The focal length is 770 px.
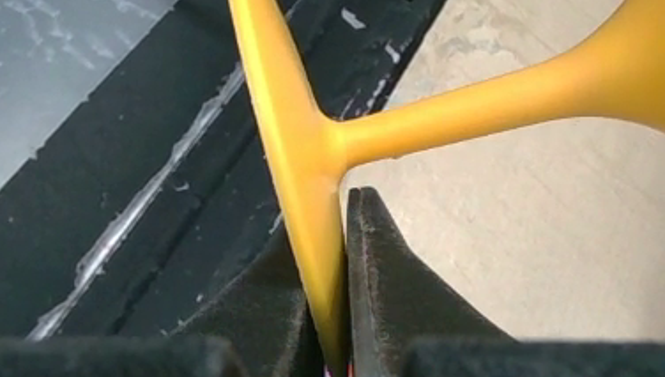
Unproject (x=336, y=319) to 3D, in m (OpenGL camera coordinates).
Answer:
(0.001, -0.015, -0.093)

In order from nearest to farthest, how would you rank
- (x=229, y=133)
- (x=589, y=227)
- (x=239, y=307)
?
(x=239, y=307) < (x=229, y=133) < (x=589, y=227)

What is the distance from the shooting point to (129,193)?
323 millimetres

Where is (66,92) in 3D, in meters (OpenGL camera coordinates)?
(-0.116, 0.042, -0.335)

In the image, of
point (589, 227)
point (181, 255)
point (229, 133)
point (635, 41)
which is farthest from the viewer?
point (589, 227)

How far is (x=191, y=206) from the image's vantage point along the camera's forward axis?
1.082 ft

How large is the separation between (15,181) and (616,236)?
28.5 centimetres

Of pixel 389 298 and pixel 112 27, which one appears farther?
pixel 112 27

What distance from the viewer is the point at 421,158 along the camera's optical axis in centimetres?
38.1

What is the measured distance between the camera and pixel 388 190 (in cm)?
36.7

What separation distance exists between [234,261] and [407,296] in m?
0.239

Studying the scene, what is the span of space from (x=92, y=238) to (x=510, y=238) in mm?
192

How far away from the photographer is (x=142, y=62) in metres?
0.352

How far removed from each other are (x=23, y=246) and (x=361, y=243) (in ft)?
0.742

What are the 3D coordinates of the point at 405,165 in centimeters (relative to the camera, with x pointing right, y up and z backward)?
(3.6, 1.2, -37.6)

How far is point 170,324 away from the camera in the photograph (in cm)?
30.7

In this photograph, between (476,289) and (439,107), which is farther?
(476,289)

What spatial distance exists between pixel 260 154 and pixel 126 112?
0.062 meters

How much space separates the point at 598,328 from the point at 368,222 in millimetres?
277

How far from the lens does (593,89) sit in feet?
0.401

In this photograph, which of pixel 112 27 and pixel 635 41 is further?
pixel 112 27

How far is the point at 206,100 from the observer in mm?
353

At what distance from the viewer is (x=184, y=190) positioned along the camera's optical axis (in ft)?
1.090
